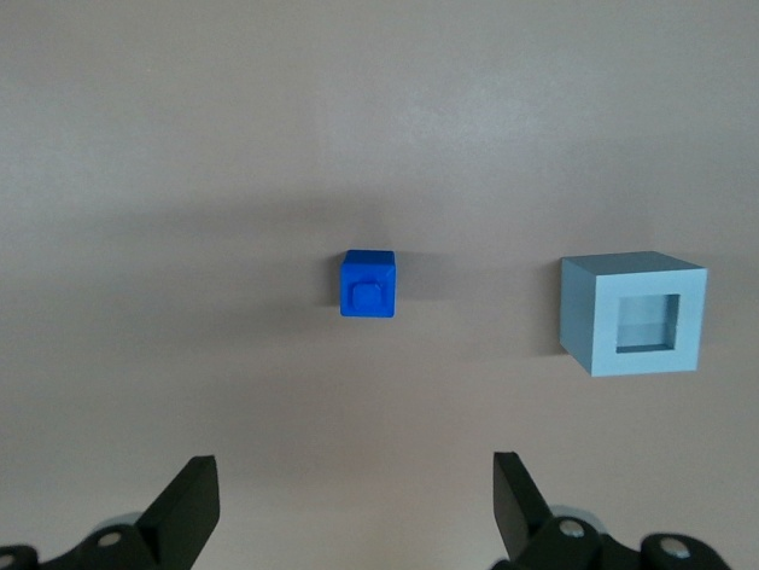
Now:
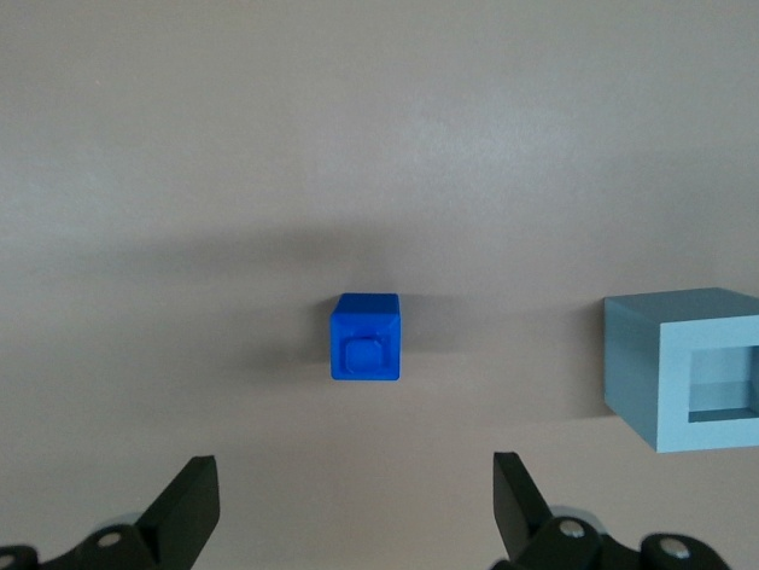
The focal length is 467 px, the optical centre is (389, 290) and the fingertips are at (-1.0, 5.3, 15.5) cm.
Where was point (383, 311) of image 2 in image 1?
[382, 263]
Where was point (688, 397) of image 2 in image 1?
[616, 334]
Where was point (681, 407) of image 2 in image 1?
[610, 342]
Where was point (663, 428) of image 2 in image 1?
[596, 357]
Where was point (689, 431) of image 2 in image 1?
[616, 360]
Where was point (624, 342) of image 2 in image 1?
[575, 294]
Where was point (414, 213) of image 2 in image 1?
[408, 185]
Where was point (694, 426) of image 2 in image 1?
[620, 356]
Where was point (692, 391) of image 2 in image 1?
[619, 330]
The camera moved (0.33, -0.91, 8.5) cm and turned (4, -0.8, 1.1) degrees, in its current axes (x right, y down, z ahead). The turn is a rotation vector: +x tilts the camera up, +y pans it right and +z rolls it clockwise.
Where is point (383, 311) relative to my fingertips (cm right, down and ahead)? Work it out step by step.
Match in image 1: (382, 263)
Lens distortion: small
With the camera's turn undone = (382, 263) rotated by (-4, 0.8, -1.1) degrees = (388, 296)
Parallax in y = 296 - 311 = -15 px
Pixels from centre = 296 - 290 = 6 px
Depth = (focal length × move down - pixels from centre × move ahead) / parallax = (467 × (-0.91) - 6 × 8.5) / (-15) = (-424.97 - 51) / (-15) = -475.97 / (-15) = 31.7 cm
Right of the camera = (x - centre x) × depth / focal length = (383 - 389) × 31.7 / 467 = -0.4 cm
Down from the camera = (y - centre y) × depth / focal length = (311 - 290) × 31.7 / 467 = 1.4 cm
Offset = (right, down, depth) - fingertips = (-0.4, 1.4, 31.7) - (-1.0, 5.3, 15.5) = (0.6, -3.9, 16.2) cm
Is that point where the fingertips would close? no
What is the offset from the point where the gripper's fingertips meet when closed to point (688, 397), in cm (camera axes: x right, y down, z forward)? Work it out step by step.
Match in image 1: (616, 334)
Lens distortion: small
With the camera's turn undone = (616, 334) rotated by (-4, 0.8, -1.1) degrees = (627, 363)
Parallax in x = 627 - 688 = -61 px
Pixels from centre = 627 - 389 = 238 px
Depth = (focal length × move right - pixels from centre × move ahead) / parallax = (467 × 0.33 - 238 × 8.5) / (-61) = (154.11 - 2023) / (-61) = -1868.89 / (-61) = 30.6 cm
Right of the camera ≈ 19.9 cm
Down from the camera ≈ 7.1 cm
Offset = (right, down, depth) - fingertips = (19.9, 7.1, 30.6) - (-1.0, 5.3, 15.5) = (20.9, 1.8, 15.1) cm
Is that point where the fingertips would close? no
